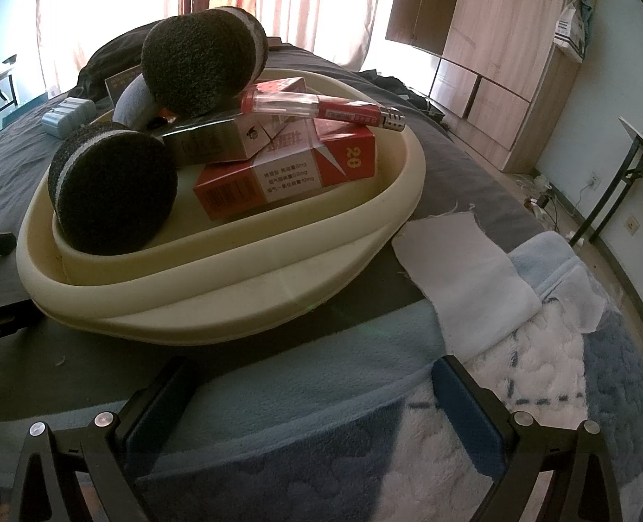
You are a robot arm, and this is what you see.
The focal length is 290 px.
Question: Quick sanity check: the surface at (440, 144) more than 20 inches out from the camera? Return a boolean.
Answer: false

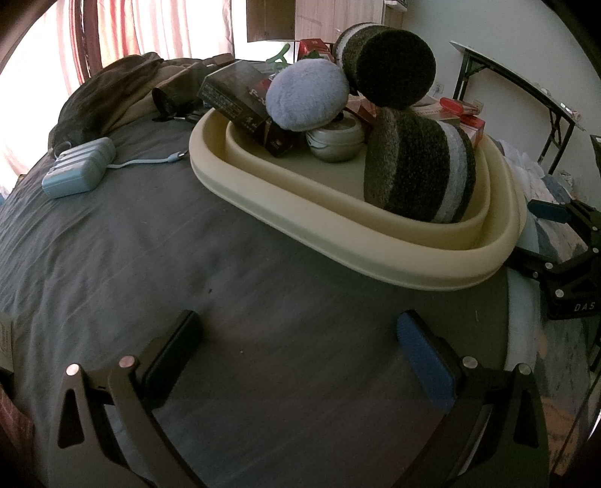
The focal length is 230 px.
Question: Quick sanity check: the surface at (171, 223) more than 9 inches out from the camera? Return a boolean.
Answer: false

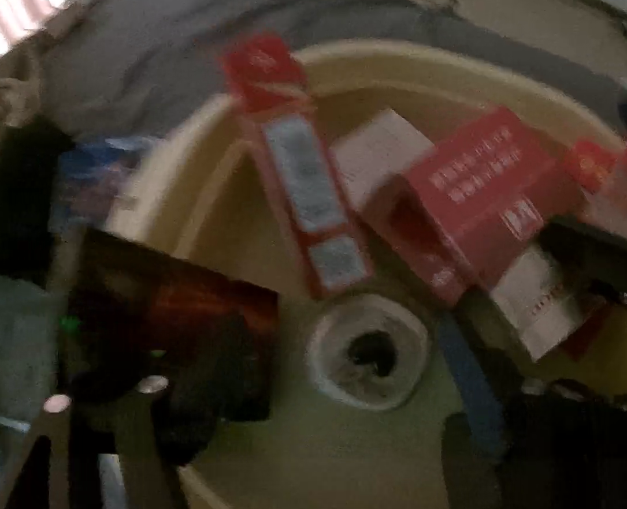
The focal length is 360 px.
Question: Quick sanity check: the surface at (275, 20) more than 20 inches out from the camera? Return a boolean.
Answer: false

